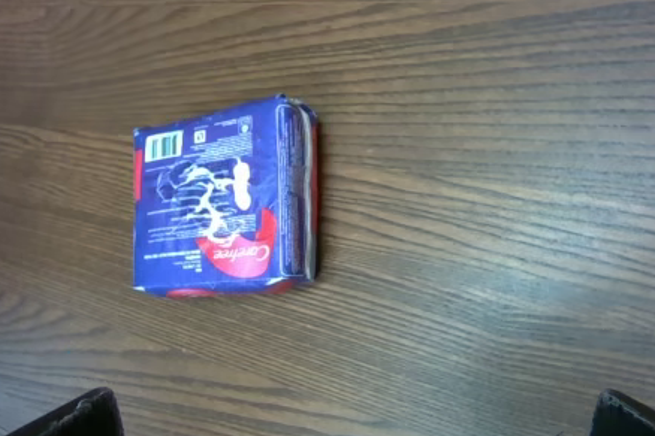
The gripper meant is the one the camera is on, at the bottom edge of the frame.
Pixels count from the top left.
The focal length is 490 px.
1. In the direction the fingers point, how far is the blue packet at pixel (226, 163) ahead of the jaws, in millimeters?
228 millimeters
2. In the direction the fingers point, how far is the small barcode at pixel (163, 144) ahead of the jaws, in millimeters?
255 millimeters
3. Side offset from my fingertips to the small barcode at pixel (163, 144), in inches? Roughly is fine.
left by 5 inches
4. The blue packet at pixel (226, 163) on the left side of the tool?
yes
